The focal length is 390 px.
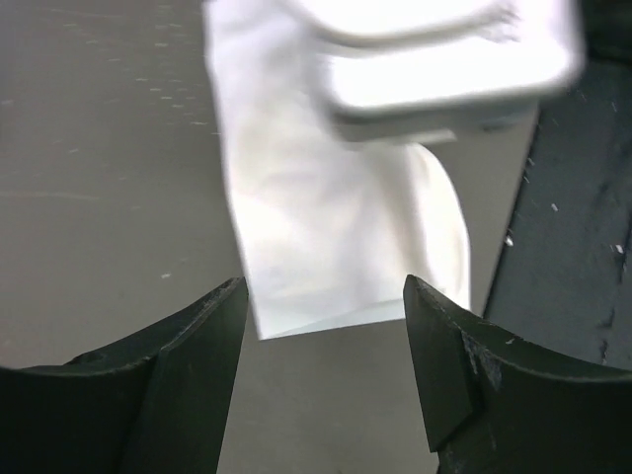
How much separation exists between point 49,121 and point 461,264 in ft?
1.028

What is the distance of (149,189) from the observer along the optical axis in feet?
0.872

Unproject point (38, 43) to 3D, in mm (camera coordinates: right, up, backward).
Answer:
(-228, 156, -307)

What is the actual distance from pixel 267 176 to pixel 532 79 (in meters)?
0.211

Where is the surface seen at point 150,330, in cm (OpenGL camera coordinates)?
(-4.2, -2.3, -9.4)

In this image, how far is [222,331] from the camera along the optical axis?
0.116 m

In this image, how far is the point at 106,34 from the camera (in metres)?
0.300

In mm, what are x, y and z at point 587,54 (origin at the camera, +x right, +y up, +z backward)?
(169, 116, -243)

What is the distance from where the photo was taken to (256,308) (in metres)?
0.237

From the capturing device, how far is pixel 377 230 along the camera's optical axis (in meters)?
0.238

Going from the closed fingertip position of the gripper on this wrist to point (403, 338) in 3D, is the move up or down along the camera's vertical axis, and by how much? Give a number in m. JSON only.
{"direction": "down", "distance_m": 0.039}

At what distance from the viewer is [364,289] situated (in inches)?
9.11

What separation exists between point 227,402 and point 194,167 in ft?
0.602

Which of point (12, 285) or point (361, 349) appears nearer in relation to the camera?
point (361, 349)

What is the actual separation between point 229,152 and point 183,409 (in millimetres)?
204

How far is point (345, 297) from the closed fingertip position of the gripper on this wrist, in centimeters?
8.5

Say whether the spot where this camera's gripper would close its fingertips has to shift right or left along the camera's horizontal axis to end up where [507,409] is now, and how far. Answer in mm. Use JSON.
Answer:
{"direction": "right", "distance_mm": 30}

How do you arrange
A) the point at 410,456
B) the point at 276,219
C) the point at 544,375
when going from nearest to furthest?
the point at 544,375
the point at 410,456
the point at 276,219

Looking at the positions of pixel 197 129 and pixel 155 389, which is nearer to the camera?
pixel 155 389

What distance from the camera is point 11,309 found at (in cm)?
26.0

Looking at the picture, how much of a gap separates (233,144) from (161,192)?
5.9cm

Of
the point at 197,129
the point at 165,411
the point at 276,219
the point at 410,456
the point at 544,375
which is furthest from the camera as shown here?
the point at 197,129

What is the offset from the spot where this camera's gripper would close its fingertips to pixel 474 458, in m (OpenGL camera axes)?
(0.031, -0.027, 0.069)

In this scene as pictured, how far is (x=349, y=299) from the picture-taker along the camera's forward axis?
0.231 meters

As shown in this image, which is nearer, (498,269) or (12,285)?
(498,269)

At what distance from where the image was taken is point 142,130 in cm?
27.7

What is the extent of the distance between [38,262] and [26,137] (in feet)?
0.327
